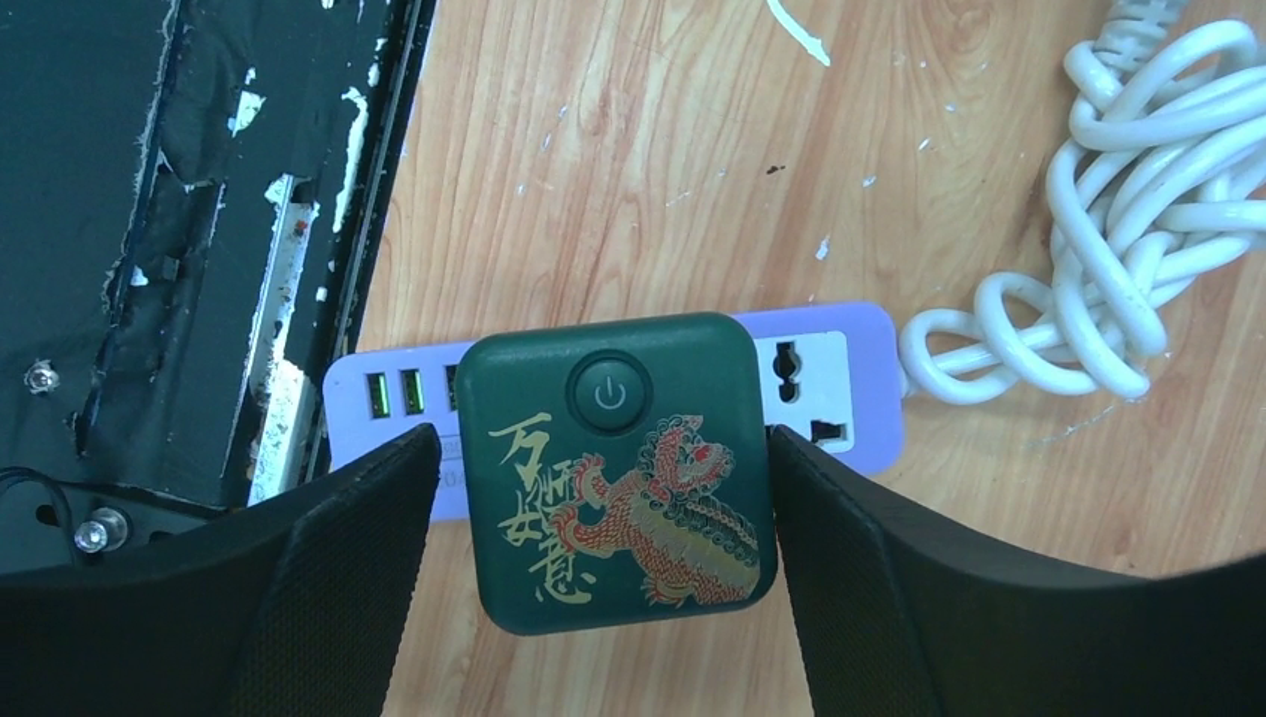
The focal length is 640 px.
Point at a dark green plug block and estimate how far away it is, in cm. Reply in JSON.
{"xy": [612, 424], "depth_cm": 11.4}
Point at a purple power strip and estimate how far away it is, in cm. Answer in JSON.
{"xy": [362, 432], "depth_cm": 17.5}
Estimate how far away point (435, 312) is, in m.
0.20
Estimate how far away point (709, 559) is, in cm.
11.6
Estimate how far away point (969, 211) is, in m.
0.20
